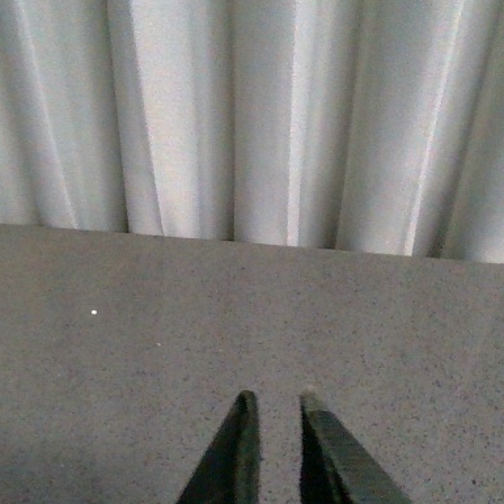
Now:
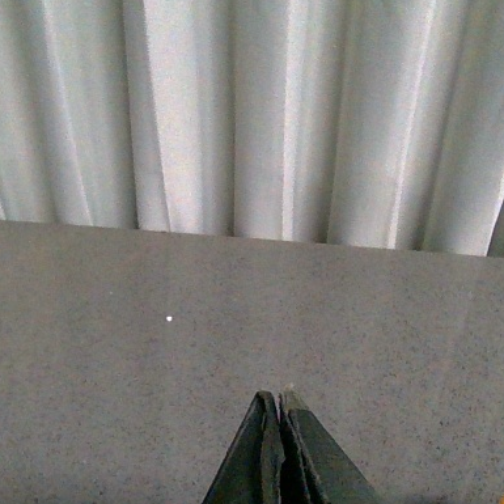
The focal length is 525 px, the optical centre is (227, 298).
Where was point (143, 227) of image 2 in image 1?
[133, 230]
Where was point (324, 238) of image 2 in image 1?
[333, 244]
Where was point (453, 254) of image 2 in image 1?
[478, 262]
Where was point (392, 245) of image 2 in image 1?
[409, 252]
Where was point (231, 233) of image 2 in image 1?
[230, 238]
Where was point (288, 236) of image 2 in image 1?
[294, 241]
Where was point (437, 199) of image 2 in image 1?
[461, 203]
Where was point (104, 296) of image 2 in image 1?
[89, 316]
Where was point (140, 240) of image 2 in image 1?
[131, 243]
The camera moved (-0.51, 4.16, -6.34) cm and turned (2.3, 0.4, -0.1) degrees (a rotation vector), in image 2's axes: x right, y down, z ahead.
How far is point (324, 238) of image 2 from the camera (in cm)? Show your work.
Same point in image 1: (333, 244)
Lens distortion: small
Without the rotation = (333, 244) rotated by (-2.3, -0.4, 0.1) degrees = (329, 265)
Disparity in y = 265 - 238 = 27 px
Pixels from centre = 265 - 298 = -33 px
Depth = (focal length * move down - pixels from centre * move ahead) / disparity = (525 * 4.16 - (-33) * (-6.34)) / 27 = (2184 - 209.22) / 27 = 1974.78 / 27 = 73.1 cm
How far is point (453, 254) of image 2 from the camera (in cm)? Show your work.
Same point in image 1: (478, 262)
Lens distortion: small
Without the rotation = (478, 262) rotated by (-2.3, -0.4, 0.1) degrees = (473, 284)
Disparity in y = 284 - 254 = 30 px
Pixels from centre = 284 - 298 = -14 px
Depth = (focal length * move down - pixels from centre * move ahead) / disparity = (525 * 4.16 - (-14) * (-6.34)) / 30 = (2184 - 88.76) / 30 = 2095.24 / 30 = 69.8 cm
